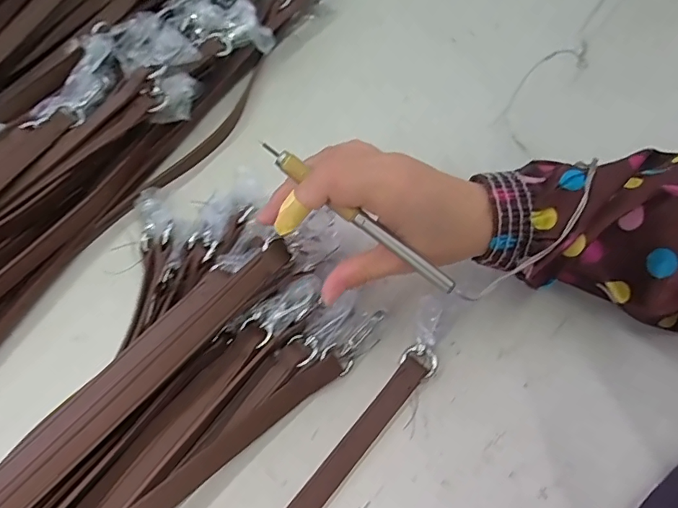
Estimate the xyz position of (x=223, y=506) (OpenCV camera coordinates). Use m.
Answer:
(-0.067, 0.146, 0.277)

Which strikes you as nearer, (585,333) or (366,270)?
(366,270)

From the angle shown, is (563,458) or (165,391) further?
(165,391)

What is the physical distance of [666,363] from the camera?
302mm

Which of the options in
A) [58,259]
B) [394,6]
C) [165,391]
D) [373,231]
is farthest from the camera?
[394,6]

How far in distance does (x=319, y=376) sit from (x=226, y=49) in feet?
1.02

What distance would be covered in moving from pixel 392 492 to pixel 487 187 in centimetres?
18.7

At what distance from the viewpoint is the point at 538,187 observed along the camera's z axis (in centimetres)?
28.9

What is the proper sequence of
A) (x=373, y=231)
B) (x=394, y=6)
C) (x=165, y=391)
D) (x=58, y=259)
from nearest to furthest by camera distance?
1. (x=373, y=231)
2. (x=165, y=391)
3. (x=58, y=259)
4. (x=394, y=6)

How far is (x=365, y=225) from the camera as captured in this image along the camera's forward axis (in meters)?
0.27

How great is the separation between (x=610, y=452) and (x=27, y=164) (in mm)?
442

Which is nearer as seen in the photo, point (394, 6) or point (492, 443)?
point (492, 443)

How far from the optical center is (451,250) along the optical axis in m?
0.28

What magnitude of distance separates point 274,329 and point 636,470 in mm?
225

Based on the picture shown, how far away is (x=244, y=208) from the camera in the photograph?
13.99 inches

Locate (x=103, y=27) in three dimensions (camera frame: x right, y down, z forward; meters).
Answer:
(-0.214, -0.205, 0.433)

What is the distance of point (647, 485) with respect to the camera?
0.26m

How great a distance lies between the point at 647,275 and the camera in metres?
0.28

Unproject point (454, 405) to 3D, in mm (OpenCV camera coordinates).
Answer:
(73, 95, 300)

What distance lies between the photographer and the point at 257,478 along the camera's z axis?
0.928 feet

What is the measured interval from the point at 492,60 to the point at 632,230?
0.56 m

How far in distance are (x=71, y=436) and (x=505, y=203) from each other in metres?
0.30

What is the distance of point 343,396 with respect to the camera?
11.96 inches
